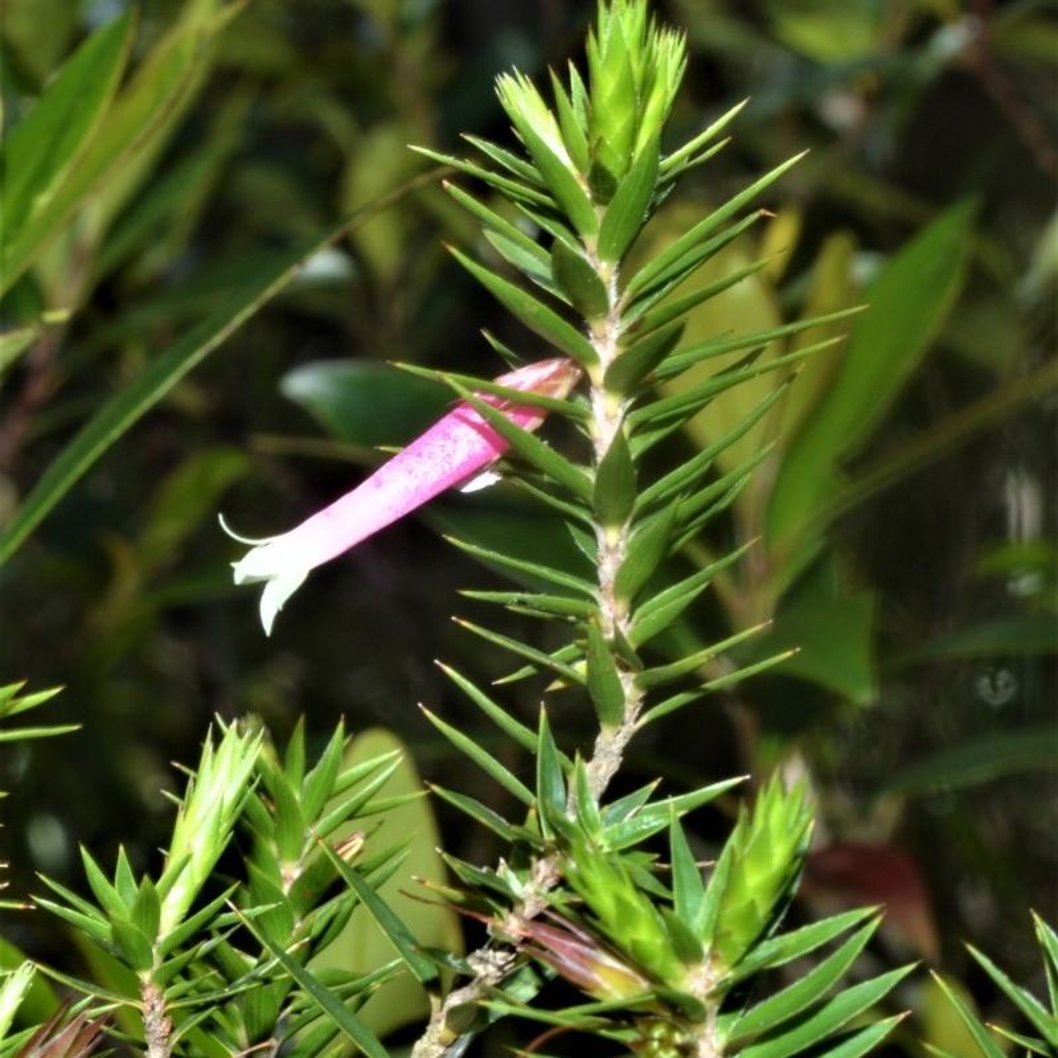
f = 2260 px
Q: i need the depth for the narrow lanceolate leaf seen at (745,343)
Options: 22.9 cm | 6.8 cm | 12.5 cm
A: 12.5 cm
Q: Depth to the dark green leaf seen at (698,234), please.
Options: 12.6 cm | 26.7 cm
A: 12.6 cm
Q: Sanity check: how long is the narrow lanceolate leaf seen at (745,343) really?
A: 1.2 cm
Q: The dark green leaf seen at (698,234): how long?
A: 1.2 cm
Q: how long the flower tube seen at (400,484) is?
Options: 9.6 cm | 2.4 cm | 19.1 cm | 4.8 cm
A: 2.4 cm
Q: Depth of the upright stem seen at (611,537) from the viewer?
Options: 12.9 cm | 26.0 cm | 18.3 cm | 36.8 cm
A: 12.9 cm
Q: Say the depth of the pointed leaf seen at (532,312).
Options: 4.1 cm | 12.7 cm | 2.3 cm | 7.2 cm
A: 12.7 cm
